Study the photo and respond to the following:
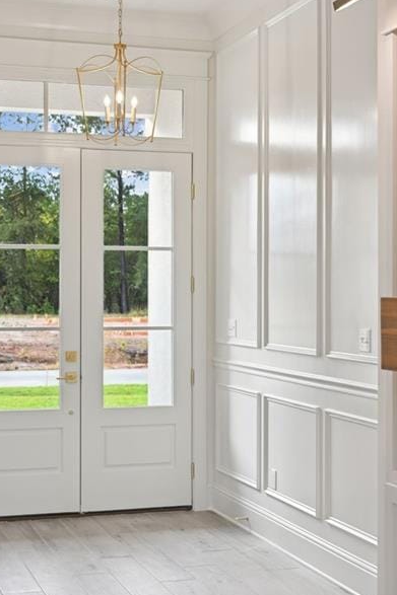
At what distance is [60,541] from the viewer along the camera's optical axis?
5670mm

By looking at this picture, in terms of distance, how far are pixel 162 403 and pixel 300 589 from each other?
2028 mm

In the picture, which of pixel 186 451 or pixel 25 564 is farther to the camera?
pixel 186 451

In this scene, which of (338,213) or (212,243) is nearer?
(338,213)

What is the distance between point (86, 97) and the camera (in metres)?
6.37

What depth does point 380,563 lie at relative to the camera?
3483mm

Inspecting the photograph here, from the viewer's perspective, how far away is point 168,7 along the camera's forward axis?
6245 millimetres

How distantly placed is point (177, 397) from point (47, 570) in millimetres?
1734

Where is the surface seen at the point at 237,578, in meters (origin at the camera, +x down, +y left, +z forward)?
(1.33, -0.18, 4.93)

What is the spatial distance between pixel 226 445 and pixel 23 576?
5.79ft

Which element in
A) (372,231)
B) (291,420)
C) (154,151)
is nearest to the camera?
(372,231)

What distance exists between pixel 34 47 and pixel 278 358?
245 cm

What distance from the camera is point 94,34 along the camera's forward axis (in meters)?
6.39

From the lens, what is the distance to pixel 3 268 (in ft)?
20.4

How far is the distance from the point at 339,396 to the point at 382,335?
5.79ft

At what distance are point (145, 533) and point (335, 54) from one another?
2.83 meters

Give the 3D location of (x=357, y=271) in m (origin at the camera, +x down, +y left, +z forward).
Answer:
(-0.12, -0.72, 4.65)

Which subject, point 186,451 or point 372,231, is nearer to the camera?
point 372,231

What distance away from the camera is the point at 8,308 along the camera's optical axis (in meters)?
6.23

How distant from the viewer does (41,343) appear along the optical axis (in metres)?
6.27

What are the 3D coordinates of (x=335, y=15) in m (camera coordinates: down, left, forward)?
(-1.34, -0.65, 4.87)

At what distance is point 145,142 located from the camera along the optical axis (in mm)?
6452

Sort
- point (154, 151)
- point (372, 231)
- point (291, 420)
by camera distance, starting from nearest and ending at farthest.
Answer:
point (372, 231) → point (291, 420) → point (154, 151)
